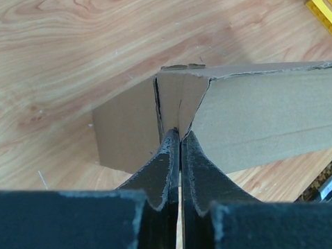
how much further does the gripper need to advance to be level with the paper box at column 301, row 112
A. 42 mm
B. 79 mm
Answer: A
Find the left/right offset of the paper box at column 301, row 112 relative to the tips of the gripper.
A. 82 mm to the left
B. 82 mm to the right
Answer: B
